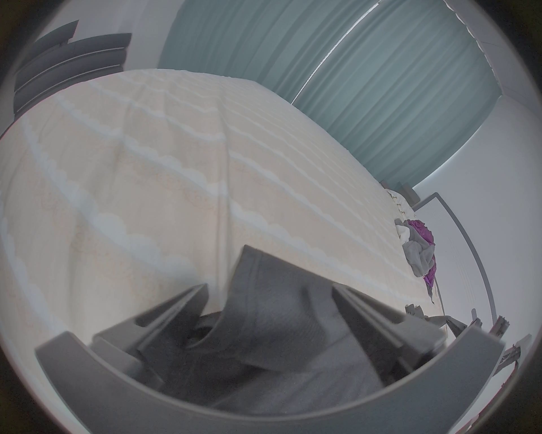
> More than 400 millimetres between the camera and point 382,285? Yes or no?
no
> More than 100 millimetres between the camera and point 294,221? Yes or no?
yes
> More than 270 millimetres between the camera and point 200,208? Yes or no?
no
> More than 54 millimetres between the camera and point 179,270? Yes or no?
yes
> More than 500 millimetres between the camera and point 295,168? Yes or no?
no
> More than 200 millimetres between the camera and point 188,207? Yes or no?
no
